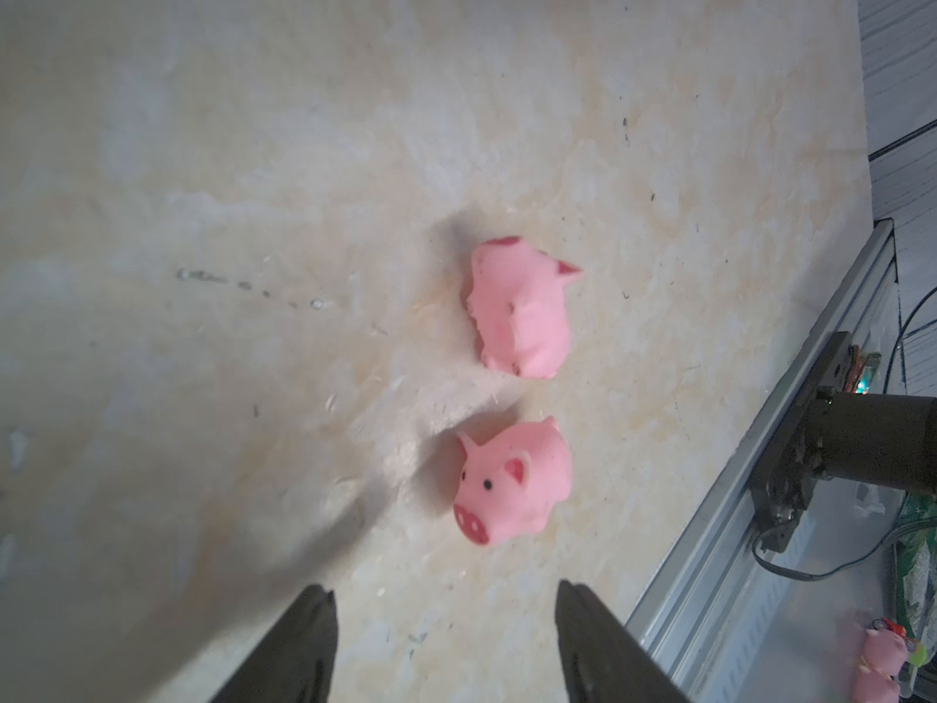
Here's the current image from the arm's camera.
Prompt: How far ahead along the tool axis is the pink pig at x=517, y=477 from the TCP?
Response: 29 millimeters

